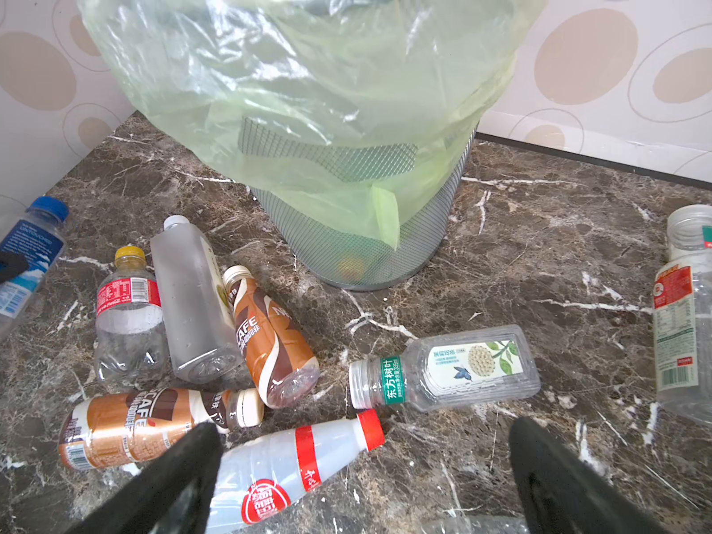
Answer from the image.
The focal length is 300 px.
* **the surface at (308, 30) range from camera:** 4.2 inches
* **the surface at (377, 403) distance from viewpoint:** 10.5 inches
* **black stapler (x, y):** can't see any black stapler
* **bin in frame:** yes
